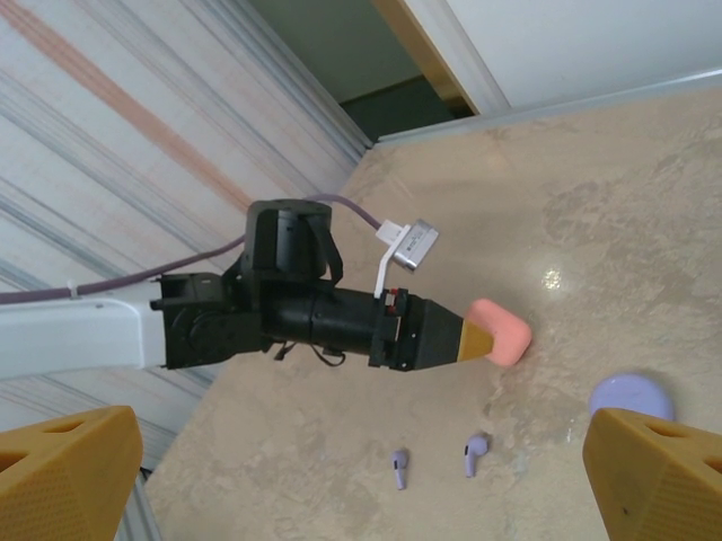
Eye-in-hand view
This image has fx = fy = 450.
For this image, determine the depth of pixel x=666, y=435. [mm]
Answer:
78 mm
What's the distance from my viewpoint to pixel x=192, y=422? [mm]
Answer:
715 mm
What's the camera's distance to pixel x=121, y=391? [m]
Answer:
0.728 m
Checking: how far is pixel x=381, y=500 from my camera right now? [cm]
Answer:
40.0 cm
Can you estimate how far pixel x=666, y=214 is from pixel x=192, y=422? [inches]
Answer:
27.4 in
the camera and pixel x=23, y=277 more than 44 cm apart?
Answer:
Yes
